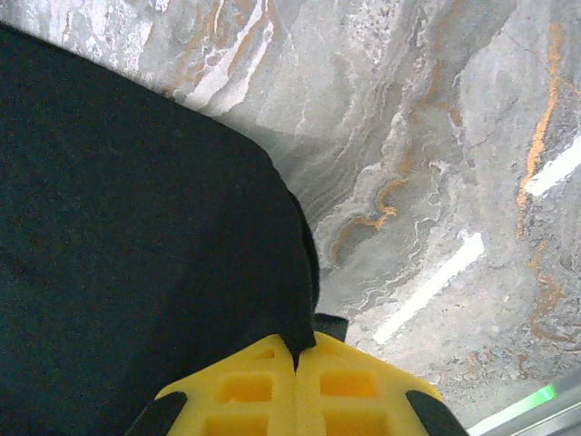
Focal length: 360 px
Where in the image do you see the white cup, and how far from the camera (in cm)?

White cup not visible

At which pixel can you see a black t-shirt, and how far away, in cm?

(118, 245), 19.7 centimeters

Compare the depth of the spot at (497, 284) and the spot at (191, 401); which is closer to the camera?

The spot at (191, 401)

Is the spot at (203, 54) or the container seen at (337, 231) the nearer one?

No container in view

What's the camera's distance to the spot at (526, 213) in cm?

12.3 centimeters

